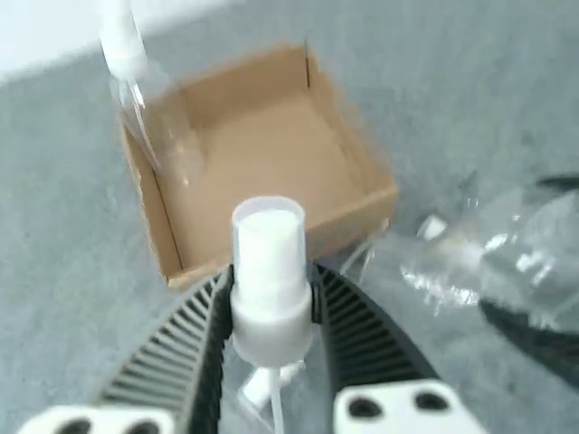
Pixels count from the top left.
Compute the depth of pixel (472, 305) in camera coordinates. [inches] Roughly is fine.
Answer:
It's roughly 10 in from the lens.
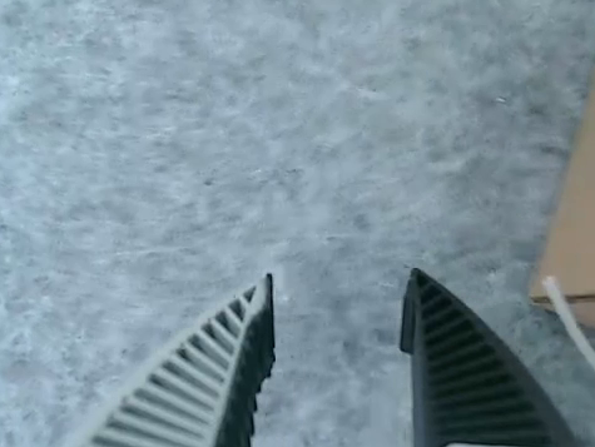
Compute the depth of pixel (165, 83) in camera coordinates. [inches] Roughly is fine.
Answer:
It's roughly 7 in from the lens.
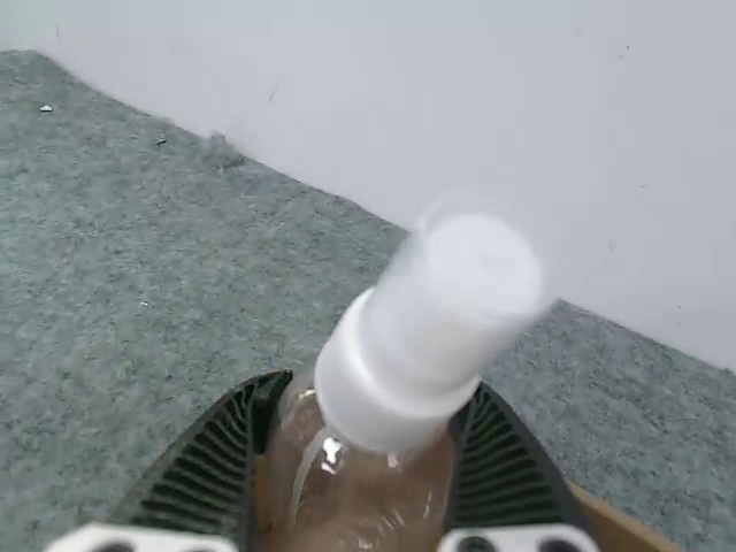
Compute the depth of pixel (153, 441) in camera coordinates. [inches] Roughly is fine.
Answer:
It's roughly 8 in from the lens.
